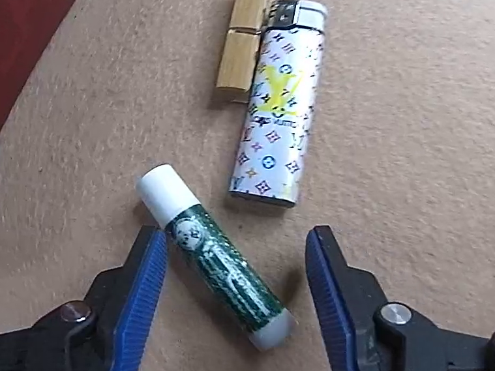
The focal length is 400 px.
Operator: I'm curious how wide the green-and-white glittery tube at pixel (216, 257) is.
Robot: 1.4 cm
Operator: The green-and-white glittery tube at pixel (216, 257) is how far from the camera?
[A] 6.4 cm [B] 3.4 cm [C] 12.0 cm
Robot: C
